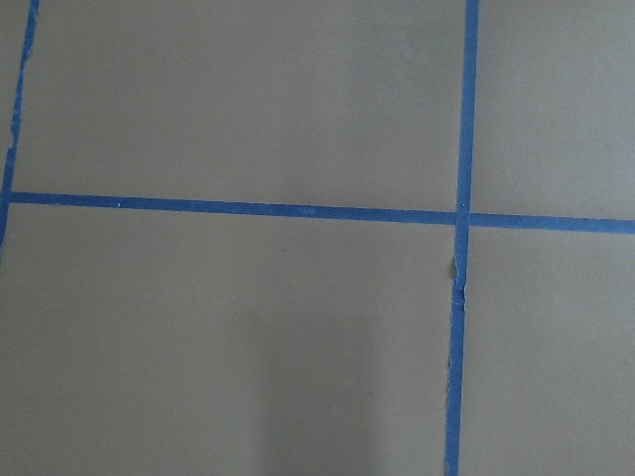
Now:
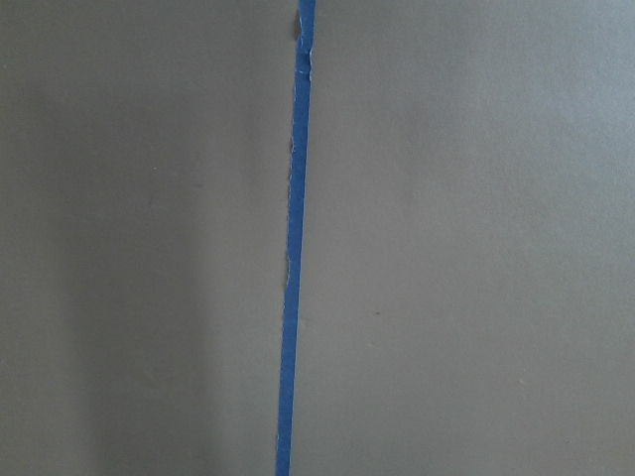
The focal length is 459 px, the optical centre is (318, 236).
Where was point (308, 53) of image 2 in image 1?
[462, 289]
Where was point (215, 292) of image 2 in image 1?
out of view
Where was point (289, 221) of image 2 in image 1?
[447, 429]
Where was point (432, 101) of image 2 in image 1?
[573, 329]
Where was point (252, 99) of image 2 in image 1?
[416, 324]
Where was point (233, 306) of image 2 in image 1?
out of view
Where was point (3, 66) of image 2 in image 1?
[233, 297]
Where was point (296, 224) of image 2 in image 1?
[453, 432]
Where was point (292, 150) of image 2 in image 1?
[449, 366]
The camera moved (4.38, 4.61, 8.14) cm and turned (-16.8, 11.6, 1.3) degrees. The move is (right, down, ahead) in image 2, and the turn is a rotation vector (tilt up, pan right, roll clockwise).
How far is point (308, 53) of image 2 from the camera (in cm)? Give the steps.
Match in image 1: (462, 289)
Lens distortion: small
Corrected for the turn = (462, 289) rotated by (16.8, -11.6, -1.3) degrees = (365, 151)
Parallax in y = 151 - 53 = 98 px
Pixels from centre = 151 - 236 = -85 px
Depth = (focal length · move down - pixels from centre · move ahead) / parallax = (459 · 4.61 - (-85) · 8.14) / 98 = (2115.99 - (-691.9)) / 98 = 2807.89 / 98 = 28.7 cm
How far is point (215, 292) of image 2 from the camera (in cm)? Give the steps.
Match in image 1: out of view, so can't triangulate
Depth ≈ 30.8 cm
